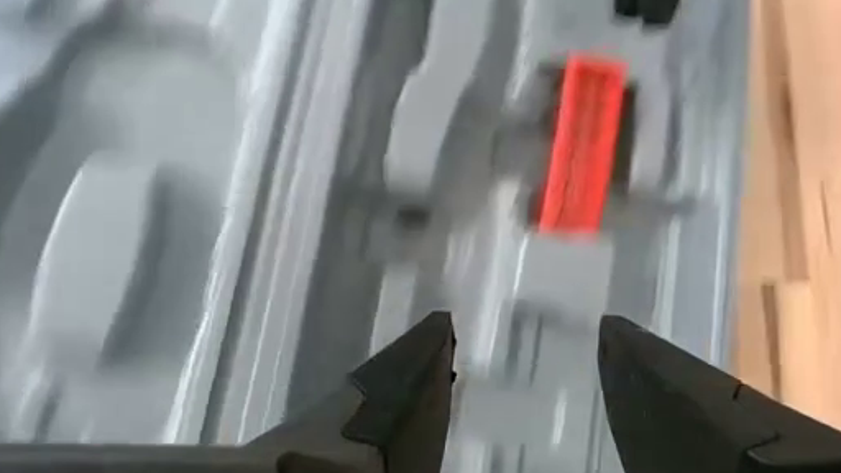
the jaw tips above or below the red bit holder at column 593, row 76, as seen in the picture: Below.
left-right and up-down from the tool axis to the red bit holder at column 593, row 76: Right 2.6 centimetres, up 4.8 centimetres.
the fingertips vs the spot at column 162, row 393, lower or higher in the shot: Higher.
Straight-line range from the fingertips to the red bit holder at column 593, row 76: 9.4 centimetres.
